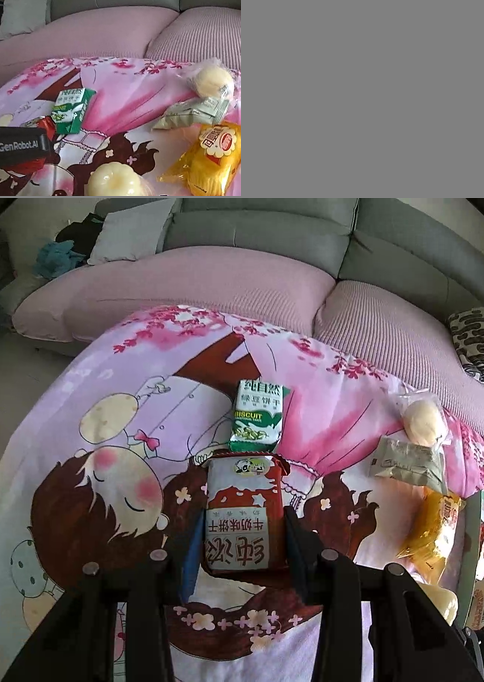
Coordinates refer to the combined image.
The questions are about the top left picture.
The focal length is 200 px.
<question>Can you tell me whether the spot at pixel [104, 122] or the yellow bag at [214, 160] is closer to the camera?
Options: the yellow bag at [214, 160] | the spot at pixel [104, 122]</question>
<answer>the yellow bag at [214, 160]</answer>
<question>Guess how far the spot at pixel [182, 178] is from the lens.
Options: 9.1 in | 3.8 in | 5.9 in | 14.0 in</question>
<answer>5.9 in</answer>
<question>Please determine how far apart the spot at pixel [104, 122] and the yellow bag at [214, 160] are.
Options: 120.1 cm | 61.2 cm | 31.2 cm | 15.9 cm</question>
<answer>15.9 cm</answer>
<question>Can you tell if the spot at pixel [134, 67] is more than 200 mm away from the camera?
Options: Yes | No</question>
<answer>Yes</answer>
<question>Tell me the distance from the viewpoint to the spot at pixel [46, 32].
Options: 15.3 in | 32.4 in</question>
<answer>32.4 in</answer>
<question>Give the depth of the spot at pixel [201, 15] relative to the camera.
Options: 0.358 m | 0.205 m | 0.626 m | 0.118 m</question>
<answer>0.626 m</answer>
